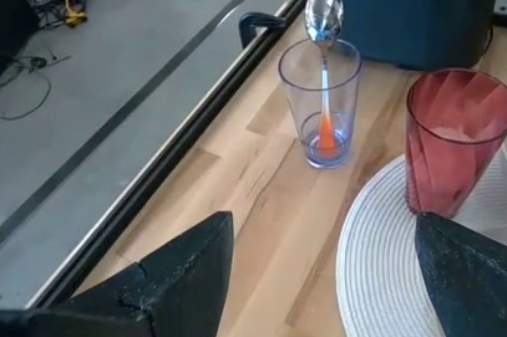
Sorting detections by x descending, would the translucent pink cup come after or before an object sitting exactly at the image centre?
before
Starting at the middle of the photo, does the path to the translucent pink cup head away from or towards the left border?
away from
